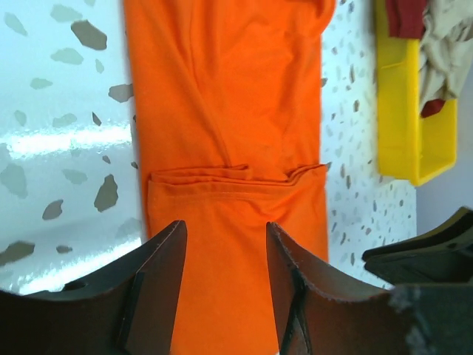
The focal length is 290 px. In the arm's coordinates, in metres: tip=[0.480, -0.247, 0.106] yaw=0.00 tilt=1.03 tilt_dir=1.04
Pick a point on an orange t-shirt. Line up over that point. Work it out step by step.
Orange t-shirt: at (225, 70)
Going straight down, the gripper lands at: (157, 212)
Gap right in the picture ≈ 0.060 m
Gap up in the picture ≈ 0.116 m
Picture right, in the arm's axes = (cos(yaw), sin(yaw)) = (cos(0.00), sin(0.00)) = (1.000, 0.000)
Picture up, in the arm's axes = (-sin(yaw), cos(yaw)) = (0.000, 1.000)
Move = gap right · picture right + gap up · picture up = 0.060 · (1.000, 0.000) + 0.116 · (0.000, 1.000) = (0.060, 0.116) m
Target = tip + move = (0.480, -0.247) + (0.060, 0.116) = (0.540, -0.131) m
Length of the move = √(0.060² + 0.116²) = 0.131 m
Already lined up (within 0.02 m)? 0.131 ≥ 0.02, so no
